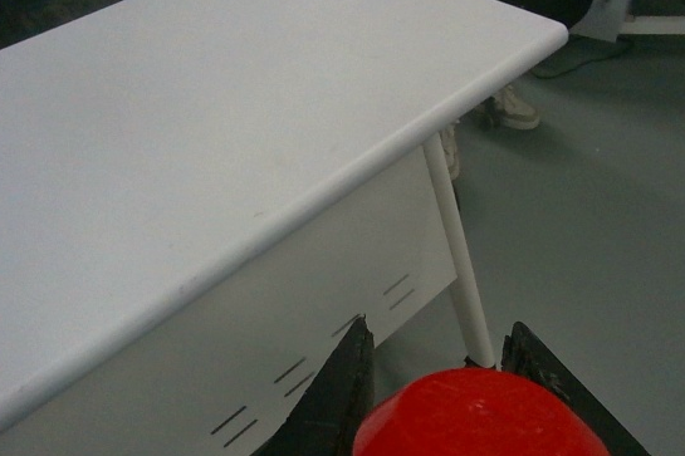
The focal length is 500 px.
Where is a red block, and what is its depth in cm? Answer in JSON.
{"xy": [479, 444], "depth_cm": 6.1}
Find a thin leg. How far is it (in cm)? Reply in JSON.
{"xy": [459, 260], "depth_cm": 81.5}
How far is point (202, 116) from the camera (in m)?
0.473
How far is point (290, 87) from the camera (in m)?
0.484
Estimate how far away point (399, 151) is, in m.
0.415
